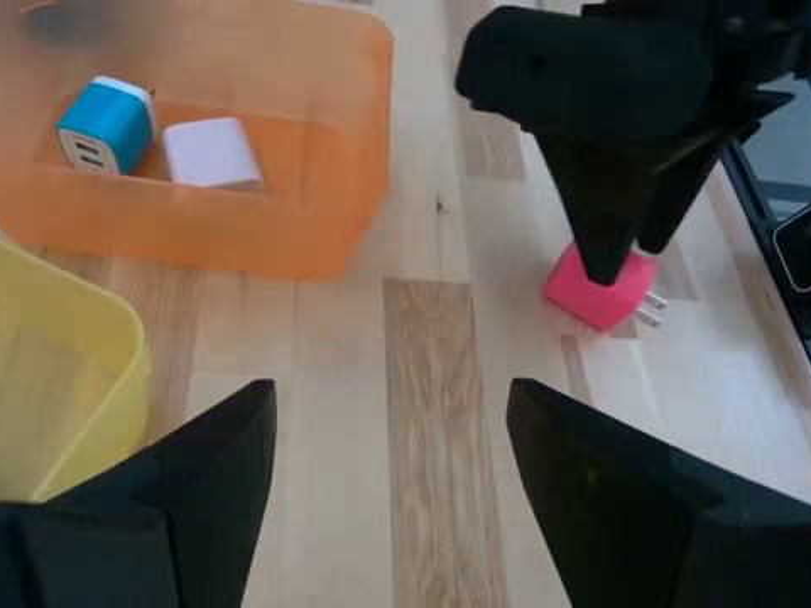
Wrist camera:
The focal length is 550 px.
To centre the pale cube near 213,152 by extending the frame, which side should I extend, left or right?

Left.

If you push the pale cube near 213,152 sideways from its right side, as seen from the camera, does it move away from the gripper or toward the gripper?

Away from the gripper.

